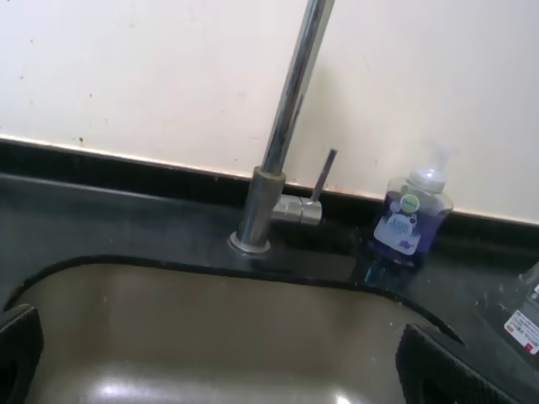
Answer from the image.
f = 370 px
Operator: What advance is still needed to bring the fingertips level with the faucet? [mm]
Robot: 280 mm
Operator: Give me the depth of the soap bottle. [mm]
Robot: 445 mm
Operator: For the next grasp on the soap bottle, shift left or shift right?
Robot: Right
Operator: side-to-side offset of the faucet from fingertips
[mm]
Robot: 49 mm right
